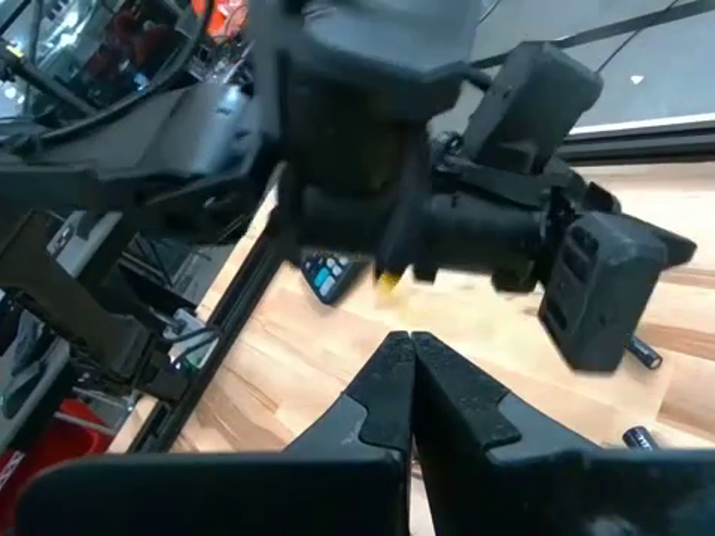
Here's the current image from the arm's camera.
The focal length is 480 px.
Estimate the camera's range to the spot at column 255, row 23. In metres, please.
0.163
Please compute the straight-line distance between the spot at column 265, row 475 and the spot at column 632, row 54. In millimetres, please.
2036
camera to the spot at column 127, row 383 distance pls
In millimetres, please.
583
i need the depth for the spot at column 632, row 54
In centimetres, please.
165.5
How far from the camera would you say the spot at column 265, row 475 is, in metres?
0.034
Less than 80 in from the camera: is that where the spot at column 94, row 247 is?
yes
